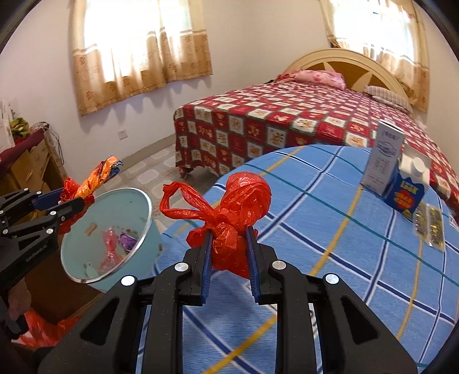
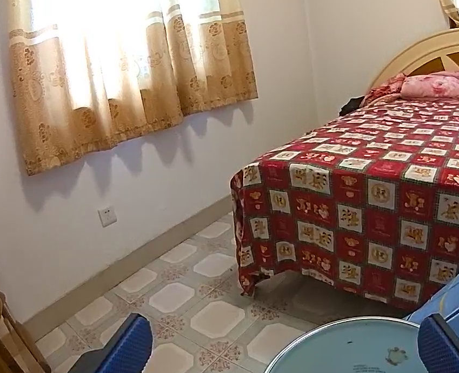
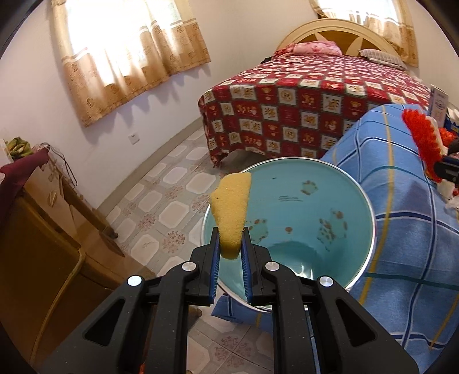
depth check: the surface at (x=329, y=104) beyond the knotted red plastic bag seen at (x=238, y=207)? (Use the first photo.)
Yes.
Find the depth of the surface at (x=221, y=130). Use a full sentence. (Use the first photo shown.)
From the lens, the surface at (x=221, y=130) is about 0.818 meters away.
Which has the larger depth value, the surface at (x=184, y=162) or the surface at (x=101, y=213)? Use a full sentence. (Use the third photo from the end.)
When the surface at (x=184, y=162) and the surface at (x=101, y=213) are compared by camera distance, the farther is the surface at (x=184, y=162).
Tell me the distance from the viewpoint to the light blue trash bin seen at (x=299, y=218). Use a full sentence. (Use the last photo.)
Measured from the camera, the light blue trash bin seen at (x=299, y=218) is 0.343 meters away.
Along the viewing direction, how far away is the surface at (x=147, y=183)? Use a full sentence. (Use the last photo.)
In camera coordinates, the surface at (x=147, y=183) has a depth of 1.442 meters.
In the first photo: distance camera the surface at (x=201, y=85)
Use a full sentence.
The surface at (x=201, y=85) sits 1.900 meters from the camera.
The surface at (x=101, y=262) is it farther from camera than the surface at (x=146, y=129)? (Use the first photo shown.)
No.
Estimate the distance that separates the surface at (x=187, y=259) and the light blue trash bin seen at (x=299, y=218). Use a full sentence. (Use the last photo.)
The segment joining the surface at (x=187, y=259) and the light blue trash bin seen at (x=299, y=218) has a length of 0.689 meters.
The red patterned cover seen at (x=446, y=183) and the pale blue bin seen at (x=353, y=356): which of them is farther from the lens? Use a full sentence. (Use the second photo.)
Of the red patterned cover seen at (x=446, y=183) and the pale blue bin seen at (x=353, y=356), the more remote from the camera is the red patterned cover.
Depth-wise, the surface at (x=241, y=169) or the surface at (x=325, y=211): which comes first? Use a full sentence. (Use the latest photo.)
Of the surface at (x=241, y=169) and the surface at (x=325, y=211), nearest the camera position is the surface at (x=325, y=211).
